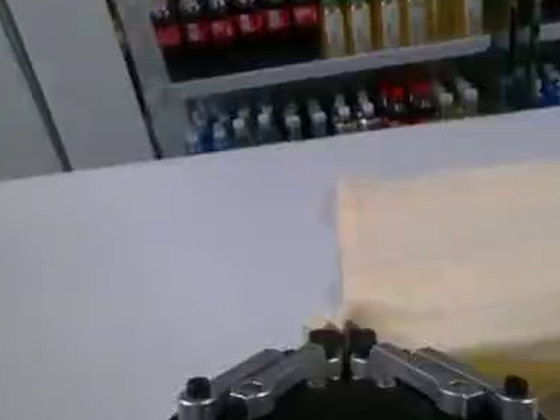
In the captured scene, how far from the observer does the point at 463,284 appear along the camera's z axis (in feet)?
1.051

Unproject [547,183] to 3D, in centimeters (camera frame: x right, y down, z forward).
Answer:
(24.1, -2.4, 41.4)

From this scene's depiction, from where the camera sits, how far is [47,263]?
1.461ft

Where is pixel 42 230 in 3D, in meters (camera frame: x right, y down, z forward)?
(-0.242, 0.021, 0.507)

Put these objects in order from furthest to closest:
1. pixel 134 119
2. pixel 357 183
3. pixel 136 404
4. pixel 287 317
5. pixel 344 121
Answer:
pixel 134 119 > pixel 344 121 > pixel 357 183 > pixel 287 317 > pixel 136 404

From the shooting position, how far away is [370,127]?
4.469 ft

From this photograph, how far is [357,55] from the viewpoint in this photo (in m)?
1.268

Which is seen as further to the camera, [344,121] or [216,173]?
[344,121]

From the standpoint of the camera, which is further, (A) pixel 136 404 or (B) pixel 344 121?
(B) pixel 344 121

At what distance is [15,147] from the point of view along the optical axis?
211.5 cm

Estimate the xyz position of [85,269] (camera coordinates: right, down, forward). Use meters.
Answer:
(-0.168, 0.052, 0.426)

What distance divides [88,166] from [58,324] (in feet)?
6.283

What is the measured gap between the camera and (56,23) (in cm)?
186.3

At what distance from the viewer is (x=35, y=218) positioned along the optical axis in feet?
1.756

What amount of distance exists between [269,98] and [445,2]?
605 mm

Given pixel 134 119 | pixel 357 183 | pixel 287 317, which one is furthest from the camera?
pixel 134 119

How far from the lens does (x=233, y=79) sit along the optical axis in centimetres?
129.4

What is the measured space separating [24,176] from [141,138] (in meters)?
0.568

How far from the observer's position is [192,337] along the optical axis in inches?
12.76

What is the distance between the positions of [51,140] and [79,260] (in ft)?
6.059

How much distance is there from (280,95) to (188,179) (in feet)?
3.483

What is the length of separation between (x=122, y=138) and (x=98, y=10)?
1.645 ft

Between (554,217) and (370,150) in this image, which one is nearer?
(554,217)
